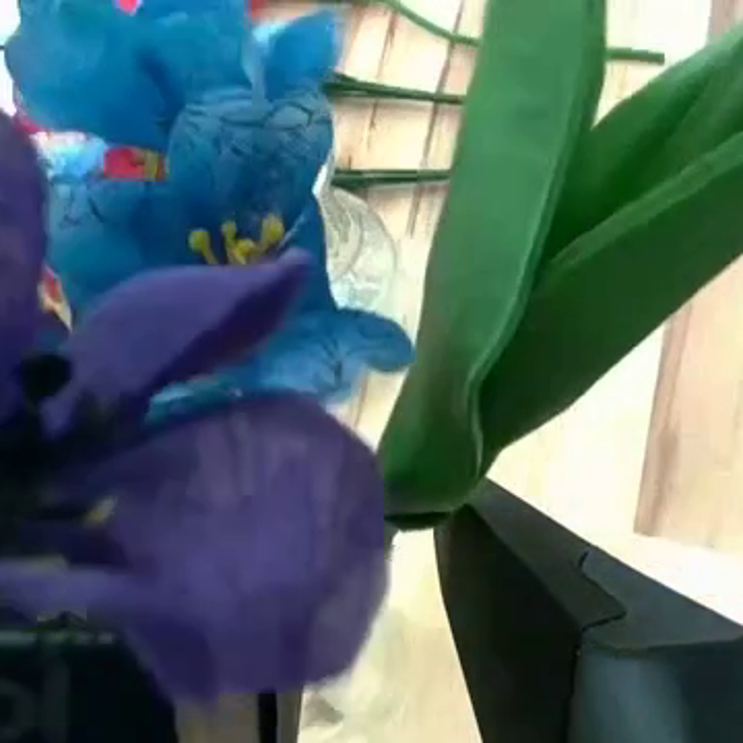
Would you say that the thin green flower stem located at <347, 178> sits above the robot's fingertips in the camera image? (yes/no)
Yes.
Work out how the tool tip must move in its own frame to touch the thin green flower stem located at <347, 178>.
3 millimeters right, 33 millimeters up, 279 millimeters forward.
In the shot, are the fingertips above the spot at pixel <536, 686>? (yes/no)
Yes.
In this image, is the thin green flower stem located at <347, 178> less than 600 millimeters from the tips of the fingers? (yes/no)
Yes.
